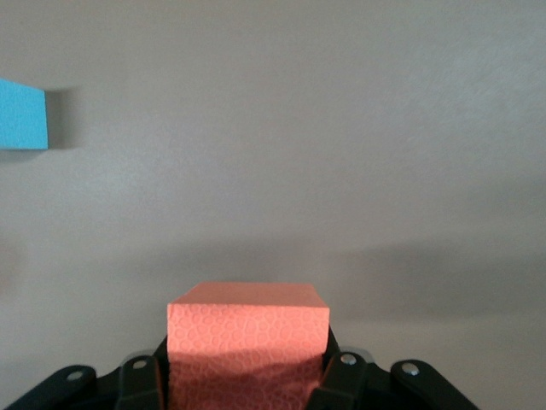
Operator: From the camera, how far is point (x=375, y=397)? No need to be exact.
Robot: Point (x=375, y=397) sits about 4 inches away.
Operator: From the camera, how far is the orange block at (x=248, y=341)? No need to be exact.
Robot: The orange block at (x=248, y=341) sits about 5 inches away.
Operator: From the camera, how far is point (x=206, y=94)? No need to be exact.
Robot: Point (x=206, y=94) sits about 12 inches away.
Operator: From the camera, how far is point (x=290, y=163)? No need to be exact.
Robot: Point (x=290, y=163) sits about 12 inches away.
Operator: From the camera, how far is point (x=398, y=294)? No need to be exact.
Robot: Point (x=398, y=294) sits about 11 inches away.
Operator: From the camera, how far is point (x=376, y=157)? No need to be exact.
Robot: Point (x=376, y=157) sits about 11 inches away.
